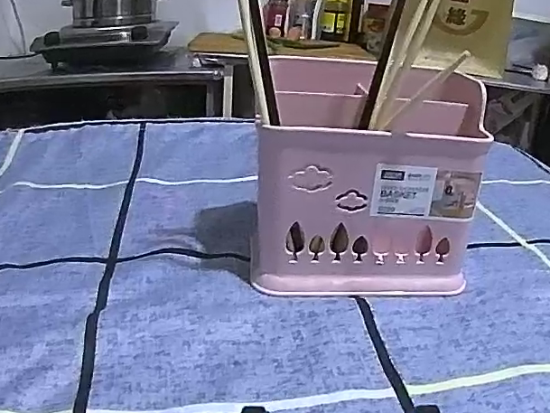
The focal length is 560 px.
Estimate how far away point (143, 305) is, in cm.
32.4
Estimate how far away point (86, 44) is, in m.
1.110
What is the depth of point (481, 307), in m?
0.360
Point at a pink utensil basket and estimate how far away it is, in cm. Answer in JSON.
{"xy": [358, 211], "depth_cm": 34.3}
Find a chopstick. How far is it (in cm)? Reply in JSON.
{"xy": [378, 77], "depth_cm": 33.5}
